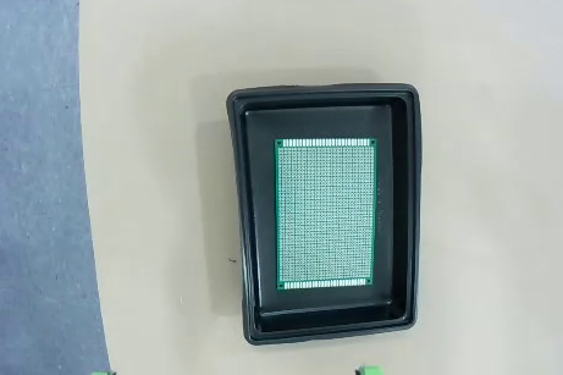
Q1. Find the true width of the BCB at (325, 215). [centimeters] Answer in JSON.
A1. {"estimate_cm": 7.9}

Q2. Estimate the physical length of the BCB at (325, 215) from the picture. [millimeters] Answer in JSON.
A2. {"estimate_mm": 118}

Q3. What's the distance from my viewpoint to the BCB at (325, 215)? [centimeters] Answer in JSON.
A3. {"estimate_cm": 33.8}

